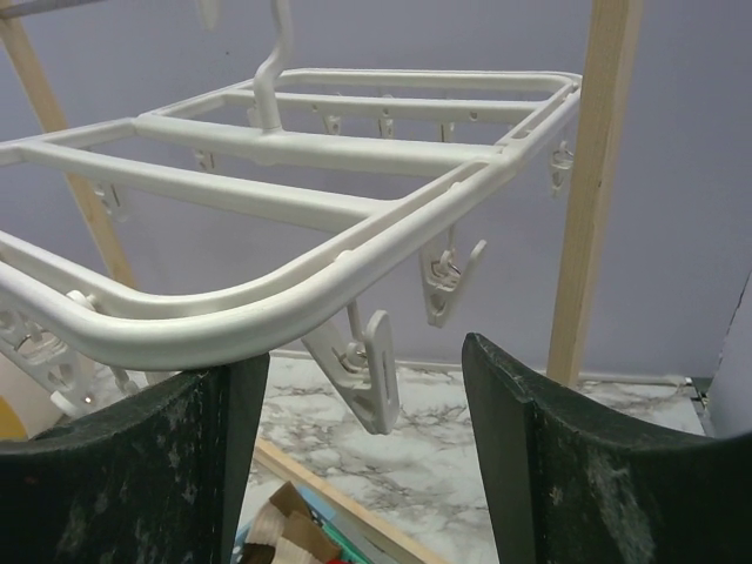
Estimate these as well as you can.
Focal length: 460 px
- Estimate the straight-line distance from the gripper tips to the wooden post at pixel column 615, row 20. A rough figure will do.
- Around 5 inches
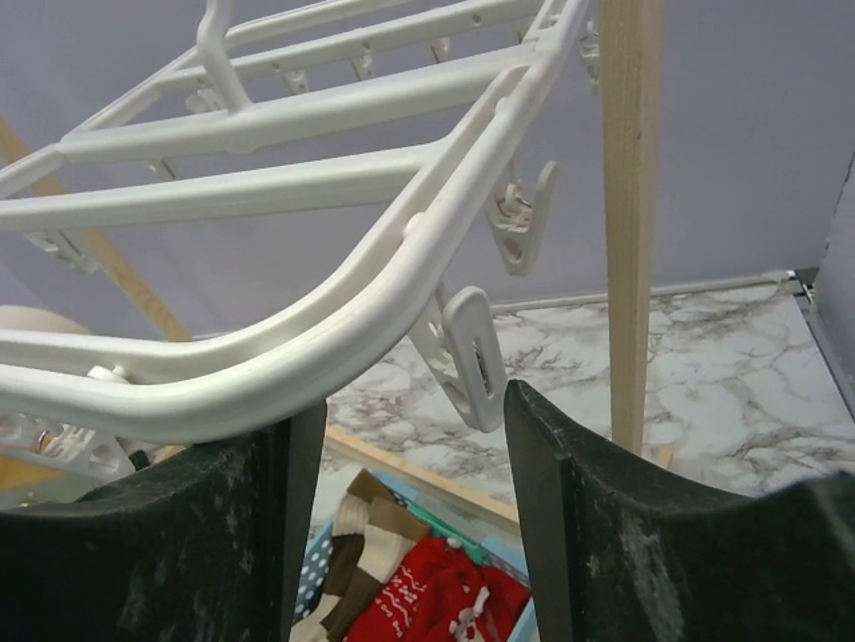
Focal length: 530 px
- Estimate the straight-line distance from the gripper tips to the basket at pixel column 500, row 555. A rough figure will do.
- Around 14 inches
